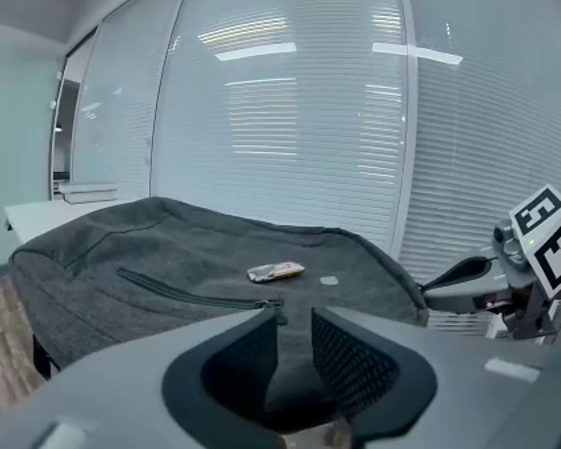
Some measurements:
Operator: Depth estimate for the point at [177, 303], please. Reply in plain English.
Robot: Somewhere near 6.7 inches.
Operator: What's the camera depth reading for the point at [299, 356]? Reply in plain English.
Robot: Somewhere near 5.4 inches.
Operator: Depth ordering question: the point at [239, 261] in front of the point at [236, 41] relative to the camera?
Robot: Yes.
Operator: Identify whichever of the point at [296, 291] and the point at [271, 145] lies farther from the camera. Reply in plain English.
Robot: The point at [271, 145] is the more distant one.
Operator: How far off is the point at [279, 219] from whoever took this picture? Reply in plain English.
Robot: Roughly 29.7 inches.
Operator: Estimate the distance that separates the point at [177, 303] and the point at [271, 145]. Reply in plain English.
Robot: approx 25.6 inches
